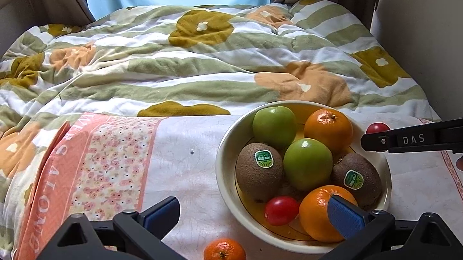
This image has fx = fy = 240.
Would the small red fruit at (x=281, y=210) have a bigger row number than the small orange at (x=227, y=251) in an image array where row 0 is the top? No.
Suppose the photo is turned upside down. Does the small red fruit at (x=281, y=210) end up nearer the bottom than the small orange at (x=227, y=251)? Yes.
